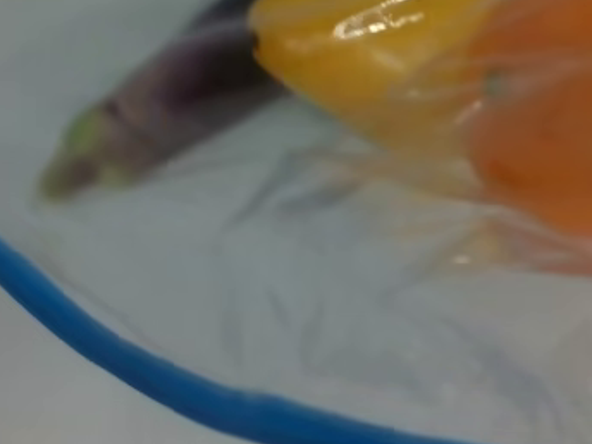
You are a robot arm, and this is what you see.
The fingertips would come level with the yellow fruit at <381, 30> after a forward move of 22.0 cm.
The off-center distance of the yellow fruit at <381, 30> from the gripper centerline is 3.4 cm right.
